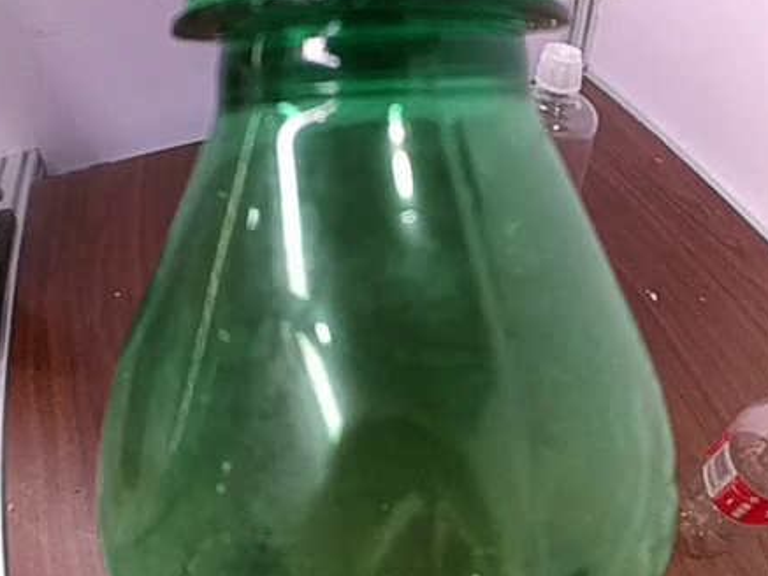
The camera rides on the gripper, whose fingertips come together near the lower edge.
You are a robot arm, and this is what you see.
Compared with the jaws, the short bottle at <765, 464> is off to the right.
In the photo, the white cap is found to the right of the gripper.
Straight-line range from the fingertips to the red label at <726, 489>: 253 mm.
I need to move sideways to line up with the bulging green bottle at <391, 450>, and the move is 2 mm left.
In the end effector frame, the vertical misalignment between the approach axis and the white cap is 46 mm up.
The camera's distance to the bulging green bottle at <391, 450> comes out to 46 mm.
